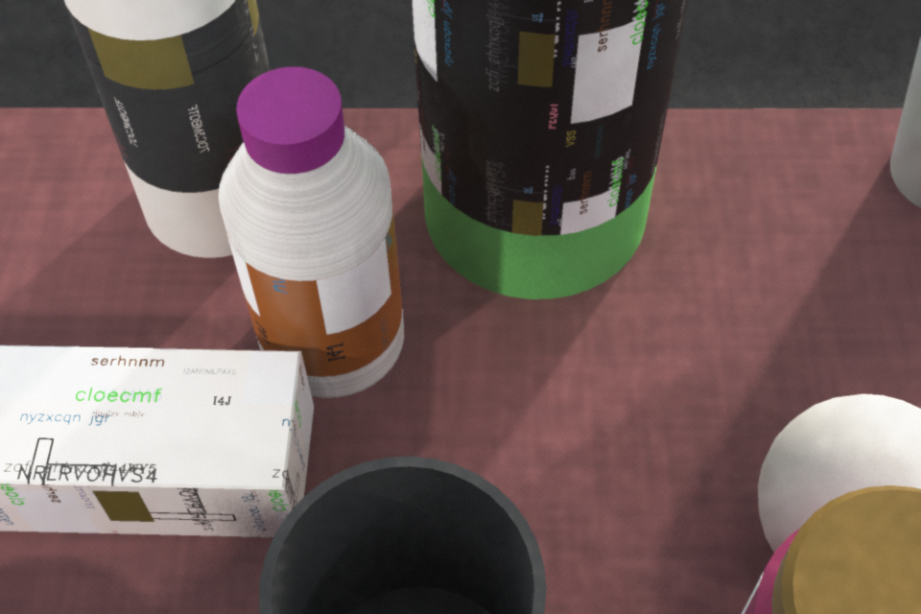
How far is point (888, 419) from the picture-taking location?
0.361 metres

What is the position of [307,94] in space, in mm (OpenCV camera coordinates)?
(-44, -61, 353)

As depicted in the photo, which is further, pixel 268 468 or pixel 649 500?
pixel 649 500

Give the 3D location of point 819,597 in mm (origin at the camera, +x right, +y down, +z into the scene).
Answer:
(78, 63, 265)

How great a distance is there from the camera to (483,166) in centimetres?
40.6

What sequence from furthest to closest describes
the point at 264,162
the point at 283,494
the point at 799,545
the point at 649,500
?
the point at 649,500 → the point at 283,494 → the point at 264,162 → the point at 799,545

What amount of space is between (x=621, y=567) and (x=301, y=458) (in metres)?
0.112

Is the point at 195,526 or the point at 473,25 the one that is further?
the point at 195,526

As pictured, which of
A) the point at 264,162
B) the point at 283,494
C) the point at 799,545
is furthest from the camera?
the point at 283,494

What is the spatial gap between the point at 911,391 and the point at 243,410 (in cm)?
23.6

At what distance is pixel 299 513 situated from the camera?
12.43 inches

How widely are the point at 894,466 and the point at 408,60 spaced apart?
1.226 m

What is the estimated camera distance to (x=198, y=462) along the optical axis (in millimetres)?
383

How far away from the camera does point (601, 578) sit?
15.78 inches

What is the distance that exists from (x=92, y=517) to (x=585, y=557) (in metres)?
0.163

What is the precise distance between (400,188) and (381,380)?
8.9 cm

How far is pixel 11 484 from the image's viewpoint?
380 millimetres

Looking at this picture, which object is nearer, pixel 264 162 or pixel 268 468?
pixel 264 162

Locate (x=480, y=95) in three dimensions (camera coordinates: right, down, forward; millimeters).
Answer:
(6, -65, 379)

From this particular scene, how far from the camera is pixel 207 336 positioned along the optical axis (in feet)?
1.493

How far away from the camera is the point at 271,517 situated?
0.396m

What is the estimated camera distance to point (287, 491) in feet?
1.258

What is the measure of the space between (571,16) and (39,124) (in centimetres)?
26.9
